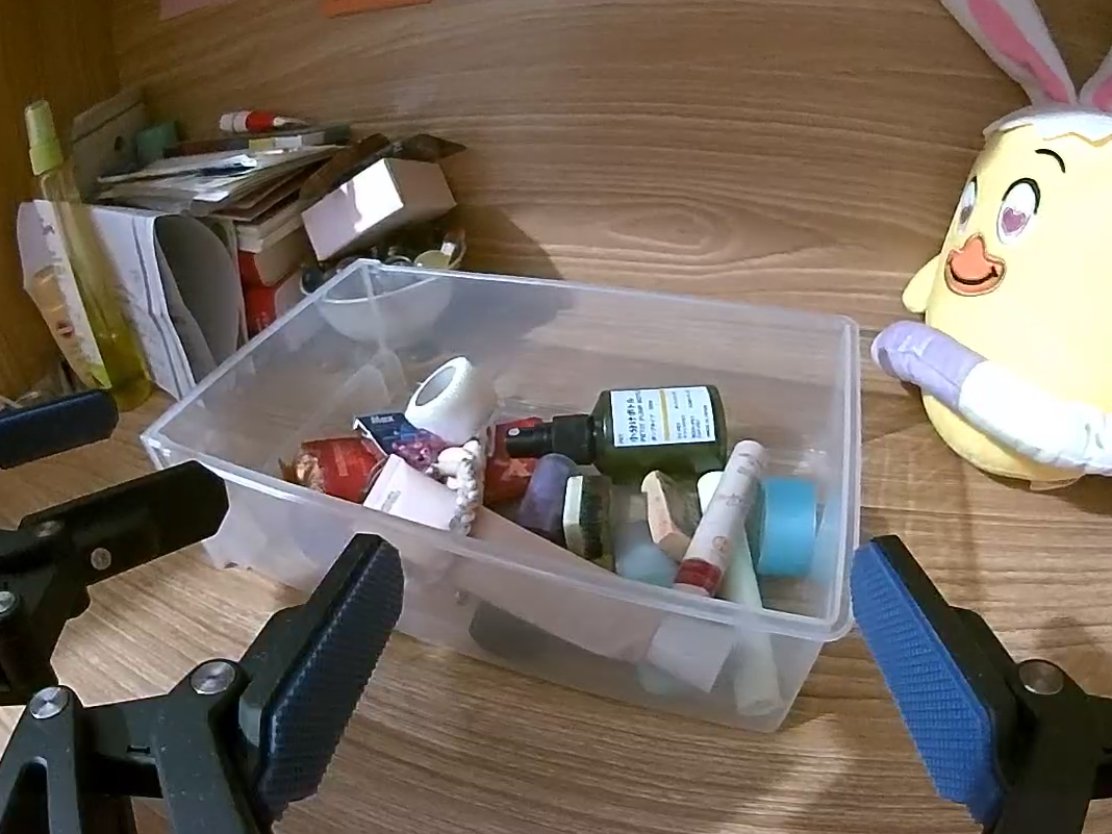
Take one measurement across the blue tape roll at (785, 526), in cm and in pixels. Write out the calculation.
Actual size ~ 3.7 cm
Edges: (784, 577), (788, 477)
Size in pixels = sqrt((788 - 784)**2 + (577 - 477)**2) = 100 px
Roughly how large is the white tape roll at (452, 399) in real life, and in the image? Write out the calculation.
Actual size ~ 3.7 cm
Edges: (436, 435), (477, 366)
Size in pixels = sqrt((477 - 436)**2 + (435 - 366)**2) = 80 px
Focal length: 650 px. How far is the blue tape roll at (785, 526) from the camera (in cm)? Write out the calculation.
Depth = focal length * actual size / size in pixels = 650 * 3.7 / 100 = 24.1 cm
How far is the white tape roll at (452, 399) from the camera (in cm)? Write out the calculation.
Depth = focal length * actual size / size in pixels = 650 * 3.7 / 80 = 30.1 cm
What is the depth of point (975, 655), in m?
0.075
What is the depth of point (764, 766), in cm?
17.9
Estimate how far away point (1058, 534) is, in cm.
24.7
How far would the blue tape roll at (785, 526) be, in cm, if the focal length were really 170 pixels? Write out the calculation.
Depth = focal length * actual size / size in pixels = 170 * 3.7 / 100 = 6.3 cm
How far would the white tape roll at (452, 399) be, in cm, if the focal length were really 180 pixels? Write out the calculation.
Depth = focal length * actual size / size in pixels = 180 * 3.7 / 80 = 8.3 cm
